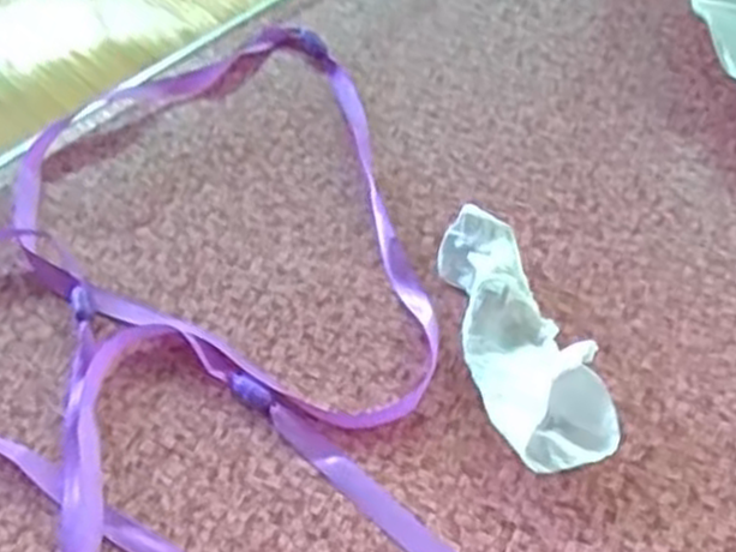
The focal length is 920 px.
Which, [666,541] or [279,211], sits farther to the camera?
[279,211]

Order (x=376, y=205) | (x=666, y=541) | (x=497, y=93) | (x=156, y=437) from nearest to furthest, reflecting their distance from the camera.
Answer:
(x=666, y=541), (x=156, y=437), (x=376, y=205), (x=497, y=93)

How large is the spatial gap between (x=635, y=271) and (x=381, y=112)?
13.6 centimetres

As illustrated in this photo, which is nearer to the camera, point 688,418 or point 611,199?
point 688,418

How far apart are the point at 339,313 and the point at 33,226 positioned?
0.135 meters

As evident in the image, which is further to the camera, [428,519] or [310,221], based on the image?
[310,221]

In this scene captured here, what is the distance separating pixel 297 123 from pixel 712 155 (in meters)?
0.183

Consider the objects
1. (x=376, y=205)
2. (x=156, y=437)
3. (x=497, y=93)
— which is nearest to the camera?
(x=156, y=437)

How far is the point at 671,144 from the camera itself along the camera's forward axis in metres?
0.395

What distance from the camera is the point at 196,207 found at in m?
0.391

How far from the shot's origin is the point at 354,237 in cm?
37.8

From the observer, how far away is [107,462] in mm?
327

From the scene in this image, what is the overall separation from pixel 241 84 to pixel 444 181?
111mm

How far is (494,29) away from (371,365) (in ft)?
0.636

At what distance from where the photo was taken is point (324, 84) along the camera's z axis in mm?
425

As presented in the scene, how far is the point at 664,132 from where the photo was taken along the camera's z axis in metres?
0.399

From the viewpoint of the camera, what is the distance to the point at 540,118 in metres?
0.410

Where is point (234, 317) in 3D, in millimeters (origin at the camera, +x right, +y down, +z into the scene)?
(-52, 16, 361)

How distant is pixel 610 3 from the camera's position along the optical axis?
1.473ft

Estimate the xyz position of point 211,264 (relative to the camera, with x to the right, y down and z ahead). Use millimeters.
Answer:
(-63, -5, 375)

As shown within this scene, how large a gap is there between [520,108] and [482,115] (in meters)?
0.018

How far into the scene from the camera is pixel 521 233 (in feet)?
1.223

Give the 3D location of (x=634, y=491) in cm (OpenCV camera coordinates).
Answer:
(9.1, 7.3, 30.9)
